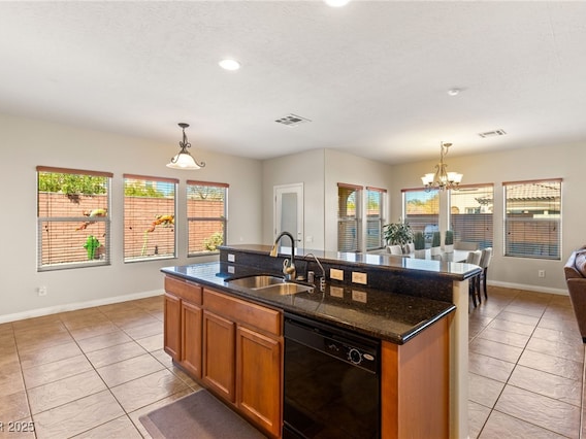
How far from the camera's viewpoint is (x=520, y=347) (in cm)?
321

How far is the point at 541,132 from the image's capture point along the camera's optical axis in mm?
4633

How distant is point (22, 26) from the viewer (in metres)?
2.28

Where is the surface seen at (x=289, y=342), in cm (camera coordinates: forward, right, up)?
(177, -2, -70)

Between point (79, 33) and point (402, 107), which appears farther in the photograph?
point (402, 107)

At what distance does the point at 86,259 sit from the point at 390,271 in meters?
4.87

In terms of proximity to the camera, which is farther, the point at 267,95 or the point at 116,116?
the point at 116,116

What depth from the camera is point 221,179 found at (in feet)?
21.1

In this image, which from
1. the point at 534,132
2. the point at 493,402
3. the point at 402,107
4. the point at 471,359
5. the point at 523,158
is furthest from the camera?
the point at 523,158

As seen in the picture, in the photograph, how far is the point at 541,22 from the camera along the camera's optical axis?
2.05m

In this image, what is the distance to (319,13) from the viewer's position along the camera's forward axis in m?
2.06

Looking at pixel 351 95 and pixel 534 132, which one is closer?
pixel 351 95

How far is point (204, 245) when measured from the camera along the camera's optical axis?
6.28 meters

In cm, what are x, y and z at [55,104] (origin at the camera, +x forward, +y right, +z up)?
(384, -284, 138)

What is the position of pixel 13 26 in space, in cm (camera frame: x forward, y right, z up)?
(228, -197, 137)

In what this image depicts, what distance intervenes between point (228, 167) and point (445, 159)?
4734 mm

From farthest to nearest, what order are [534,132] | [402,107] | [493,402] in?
[534,132] > [402,107] > [493,402]

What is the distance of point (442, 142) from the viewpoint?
5338mm

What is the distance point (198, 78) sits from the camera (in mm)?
3064

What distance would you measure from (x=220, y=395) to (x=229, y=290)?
817 mm

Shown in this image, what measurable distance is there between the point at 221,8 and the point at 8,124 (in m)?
4.02

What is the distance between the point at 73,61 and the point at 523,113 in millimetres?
4960

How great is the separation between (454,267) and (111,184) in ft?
16.9
